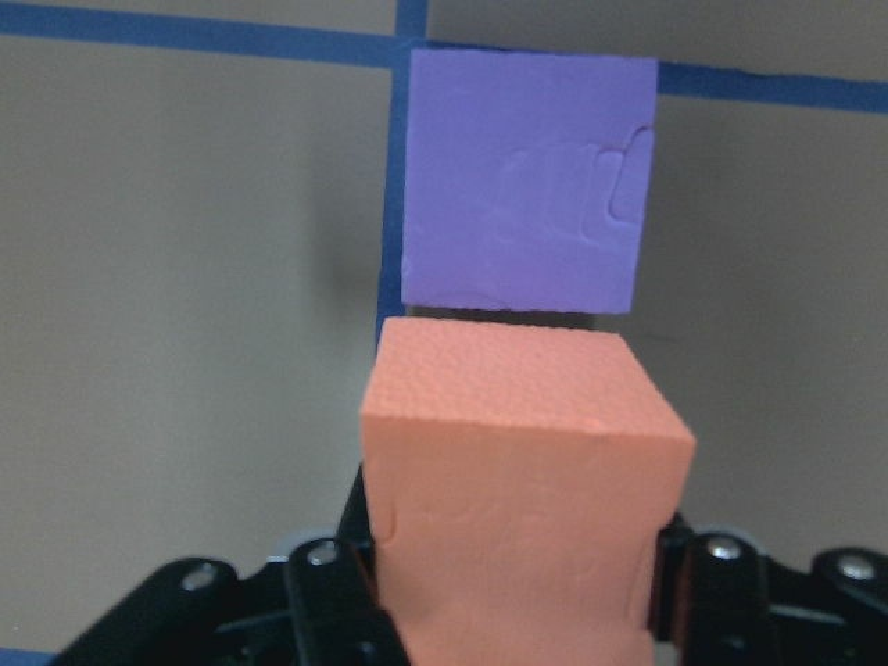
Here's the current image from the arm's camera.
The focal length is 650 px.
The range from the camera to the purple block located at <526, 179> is 15.5 centimetres.
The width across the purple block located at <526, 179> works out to 5.8 centimetres.
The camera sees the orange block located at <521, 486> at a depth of 11.7 centimetres.
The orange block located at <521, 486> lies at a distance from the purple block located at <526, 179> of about 7.5 centimetres.
